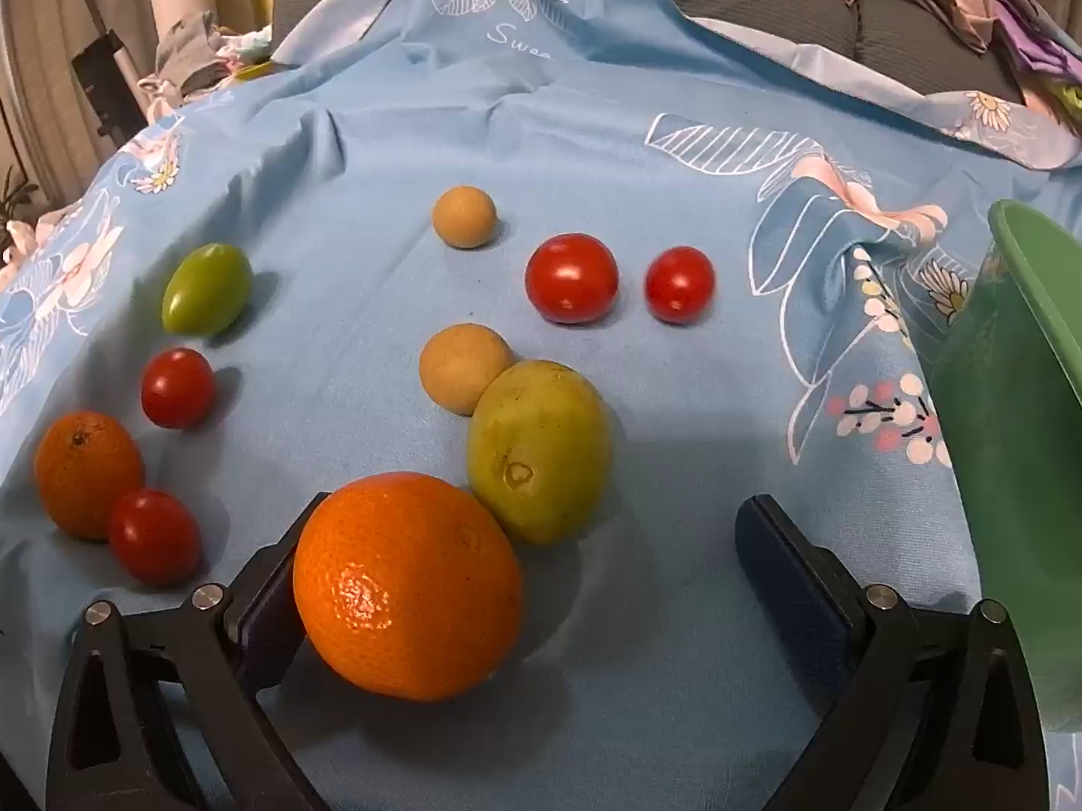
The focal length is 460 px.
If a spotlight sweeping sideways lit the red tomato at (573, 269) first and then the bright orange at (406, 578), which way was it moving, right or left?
Left.
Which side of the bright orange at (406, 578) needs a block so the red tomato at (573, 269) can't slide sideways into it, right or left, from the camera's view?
Right.
